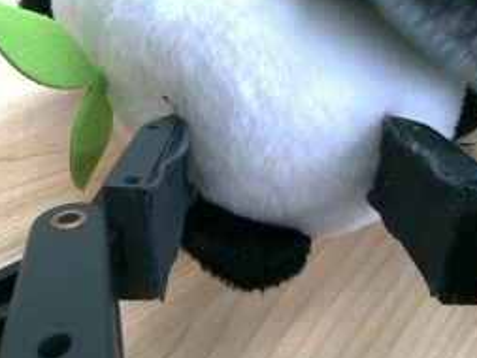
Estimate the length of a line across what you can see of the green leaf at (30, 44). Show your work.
Real size ≈ 1.6 cm
Edge pixels: (14, 67), (50, 19)
Size in pixels = sqrt((50 - 14)^2 + (67 - 19)^2) = 60 px
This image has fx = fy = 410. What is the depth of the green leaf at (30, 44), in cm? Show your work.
Distance from the camera = focal length * real size / size in pixels = 410 * 1.6 / 60 = 10.9 cm
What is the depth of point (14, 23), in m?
0.097
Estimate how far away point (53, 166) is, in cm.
15.8
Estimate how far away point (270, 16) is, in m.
0.100
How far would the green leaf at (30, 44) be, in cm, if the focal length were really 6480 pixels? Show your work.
Distance from the camera = focal length * real size / size in pixels = 6480 * 1.6 / 60 = 172.8 cm
